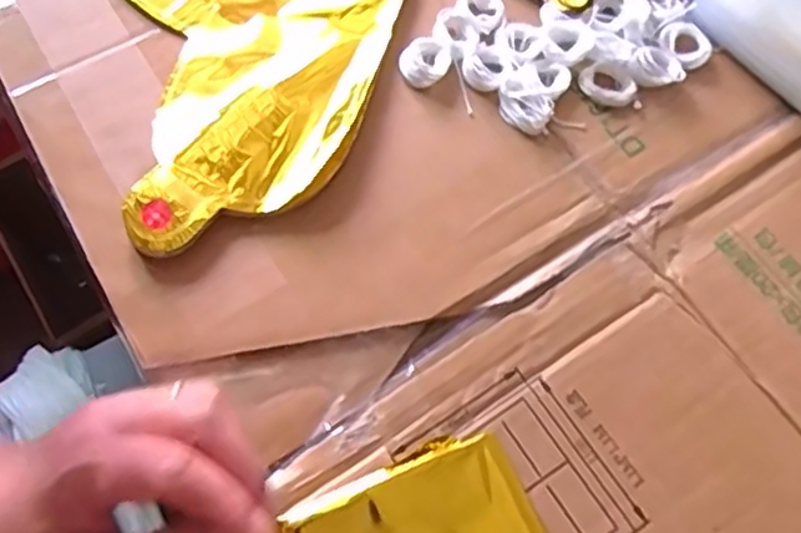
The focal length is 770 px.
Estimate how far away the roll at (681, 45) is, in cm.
44.4
